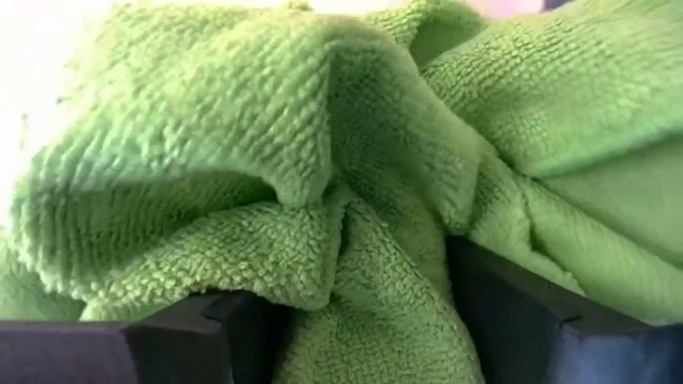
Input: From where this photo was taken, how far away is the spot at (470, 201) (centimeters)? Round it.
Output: Roughly 9 centimeters from the viewpoint.
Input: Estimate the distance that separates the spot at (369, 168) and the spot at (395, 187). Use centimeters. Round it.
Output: Close to 1 centimeter.
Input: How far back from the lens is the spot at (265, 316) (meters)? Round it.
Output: Roughly 0.07 meters.
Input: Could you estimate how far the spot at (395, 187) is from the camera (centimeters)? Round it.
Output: The spot at (395, 187) sits about 9 centimeters away.
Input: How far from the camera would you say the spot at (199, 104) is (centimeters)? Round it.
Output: Estimated at 6 centimeters.
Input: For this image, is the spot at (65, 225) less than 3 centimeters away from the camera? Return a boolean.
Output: False
